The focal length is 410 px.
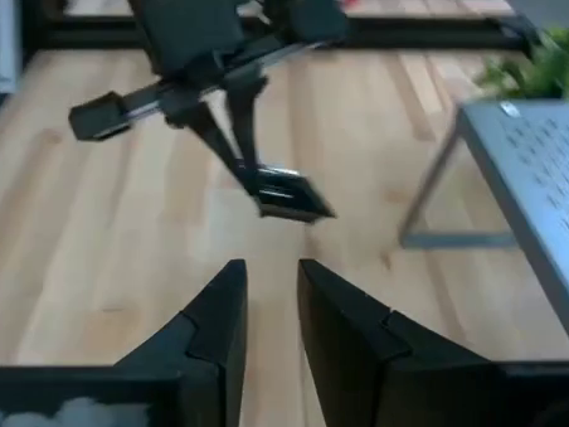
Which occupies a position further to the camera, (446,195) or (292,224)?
(446,195)

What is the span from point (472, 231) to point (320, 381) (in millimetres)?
365

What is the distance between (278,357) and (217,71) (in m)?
0.212

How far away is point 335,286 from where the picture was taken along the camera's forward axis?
8.9 cm

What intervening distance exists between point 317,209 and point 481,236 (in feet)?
0.649

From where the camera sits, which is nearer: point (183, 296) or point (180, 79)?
point (180, 79)

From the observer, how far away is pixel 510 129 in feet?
0.874

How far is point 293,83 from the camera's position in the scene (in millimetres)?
552

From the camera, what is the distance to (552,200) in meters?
0.230

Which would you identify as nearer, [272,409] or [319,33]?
[319,33]

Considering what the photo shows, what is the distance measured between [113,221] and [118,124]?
16.5 cm

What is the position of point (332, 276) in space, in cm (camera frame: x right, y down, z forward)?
(1.1, 1.4, 9.6)

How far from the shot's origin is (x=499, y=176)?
24.2 centimetres

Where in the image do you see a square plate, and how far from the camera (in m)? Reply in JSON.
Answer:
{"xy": [291, 198], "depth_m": 0.288}

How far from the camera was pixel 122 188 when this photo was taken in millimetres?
414

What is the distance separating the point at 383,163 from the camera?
0.464 metres

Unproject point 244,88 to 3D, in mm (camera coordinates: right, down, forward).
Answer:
(-26, -79, 259)

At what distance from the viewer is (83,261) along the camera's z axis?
1.166ft
